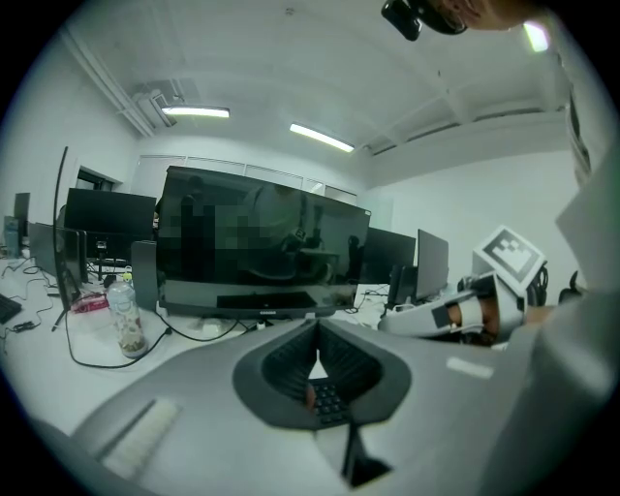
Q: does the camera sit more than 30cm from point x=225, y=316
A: yes
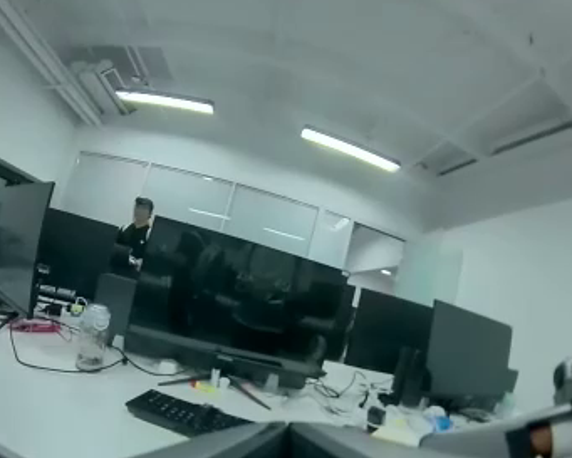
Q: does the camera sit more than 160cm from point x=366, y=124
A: yes
